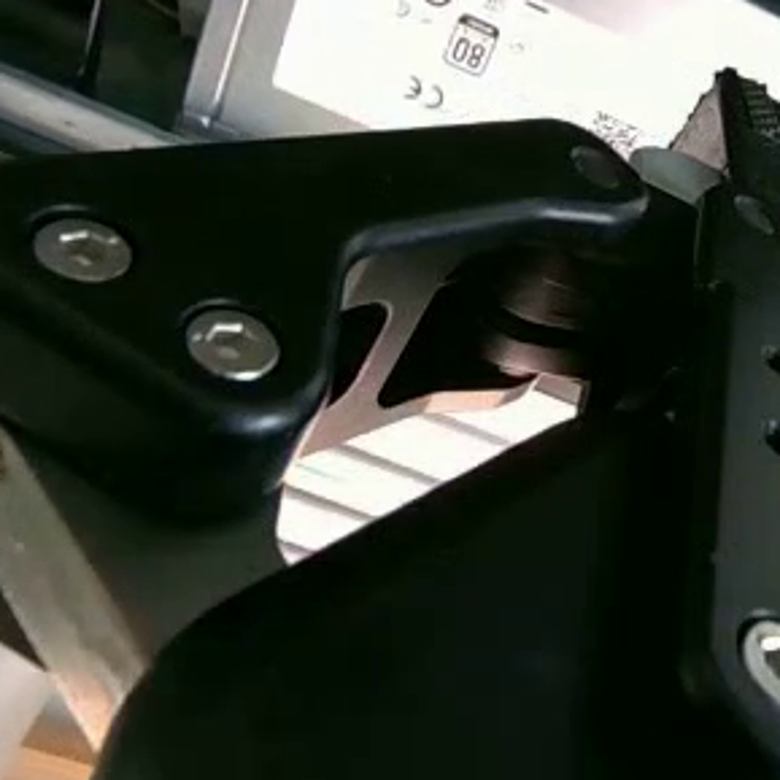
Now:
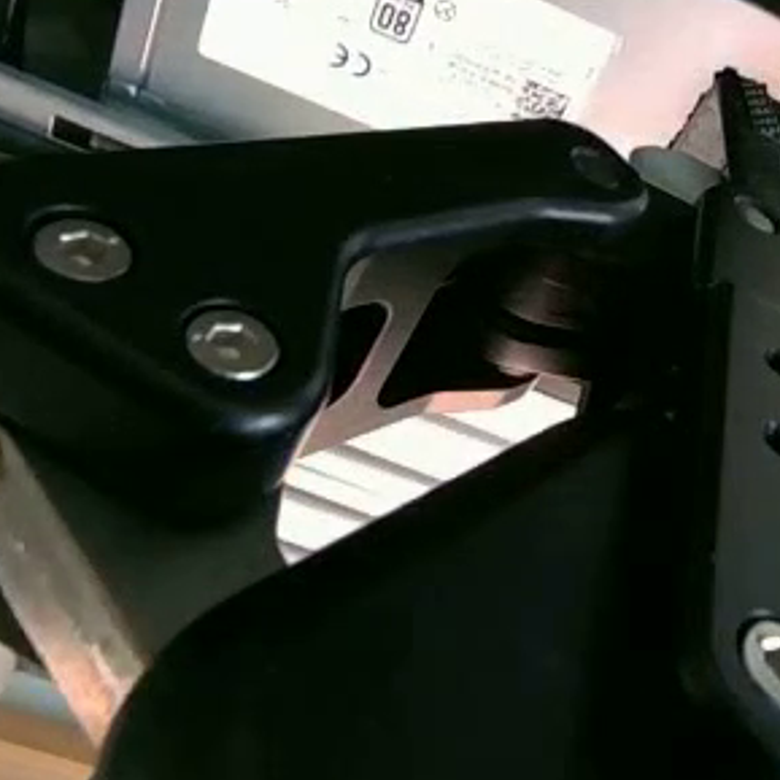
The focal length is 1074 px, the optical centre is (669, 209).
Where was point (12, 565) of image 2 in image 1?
on the gripper
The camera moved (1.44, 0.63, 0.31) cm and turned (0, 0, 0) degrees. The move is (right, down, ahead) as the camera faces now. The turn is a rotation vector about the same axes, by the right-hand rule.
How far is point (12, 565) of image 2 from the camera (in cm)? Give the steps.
In image 1: it moves with the camera, so can't triangulate
Depth ≈ 7.7 cm
